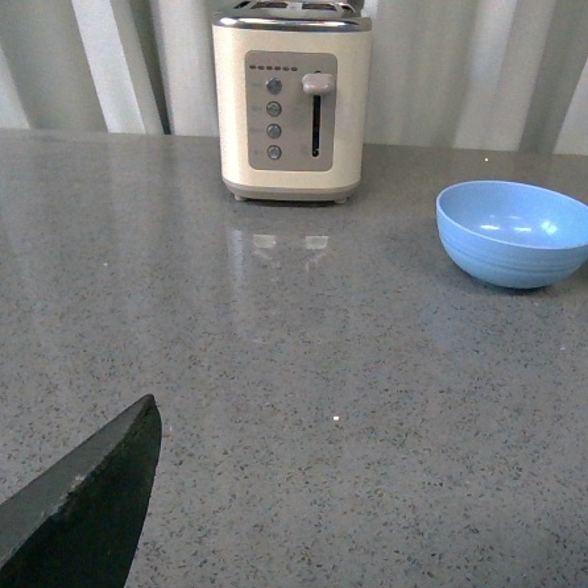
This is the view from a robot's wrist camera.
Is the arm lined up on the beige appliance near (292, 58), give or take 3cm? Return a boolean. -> False
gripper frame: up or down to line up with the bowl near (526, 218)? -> down
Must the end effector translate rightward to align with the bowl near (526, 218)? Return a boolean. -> True
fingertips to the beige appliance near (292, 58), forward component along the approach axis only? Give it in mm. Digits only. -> 445
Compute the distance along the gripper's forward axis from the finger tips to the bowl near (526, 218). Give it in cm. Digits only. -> 38.1
